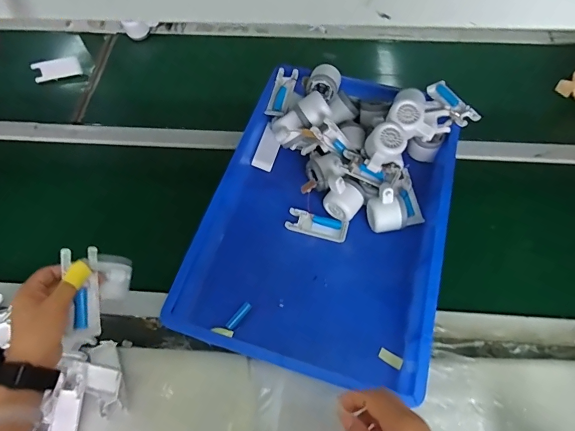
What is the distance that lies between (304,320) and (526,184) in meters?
0.465

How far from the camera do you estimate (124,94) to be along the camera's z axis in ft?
2.970

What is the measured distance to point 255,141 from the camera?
743 mm

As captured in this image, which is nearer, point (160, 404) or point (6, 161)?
point (160, 404)

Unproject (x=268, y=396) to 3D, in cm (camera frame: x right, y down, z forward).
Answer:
(-2.7, 25.7, 55.5)

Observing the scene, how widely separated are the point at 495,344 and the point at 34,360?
0.602m

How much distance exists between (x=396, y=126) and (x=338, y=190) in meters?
0.138

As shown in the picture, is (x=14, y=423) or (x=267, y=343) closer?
(x=14, y=423)

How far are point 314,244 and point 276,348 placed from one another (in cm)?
18.3

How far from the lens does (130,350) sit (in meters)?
0.585

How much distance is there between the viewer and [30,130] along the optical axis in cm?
80.1

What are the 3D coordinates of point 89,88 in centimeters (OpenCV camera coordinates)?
(-44.5, -28.6, 86.7)

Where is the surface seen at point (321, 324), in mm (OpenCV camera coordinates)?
(51, 166, 598)

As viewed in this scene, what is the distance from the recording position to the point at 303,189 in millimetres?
681

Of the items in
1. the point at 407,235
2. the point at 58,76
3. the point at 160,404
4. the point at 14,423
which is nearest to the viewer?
the point at 14,423

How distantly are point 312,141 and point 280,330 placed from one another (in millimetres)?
342

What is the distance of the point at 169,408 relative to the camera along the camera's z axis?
0.550 meters

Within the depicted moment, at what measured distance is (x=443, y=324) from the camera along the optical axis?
2.000ft

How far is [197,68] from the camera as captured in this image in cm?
96.4

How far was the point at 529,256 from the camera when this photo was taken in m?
0.661

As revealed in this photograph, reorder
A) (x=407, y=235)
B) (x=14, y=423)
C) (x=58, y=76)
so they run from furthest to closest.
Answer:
(x=58, y=76), (x=407, y=235), (x=14, y=423)

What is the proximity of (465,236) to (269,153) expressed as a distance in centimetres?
38.5

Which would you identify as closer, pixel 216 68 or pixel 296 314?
pixel 296 314
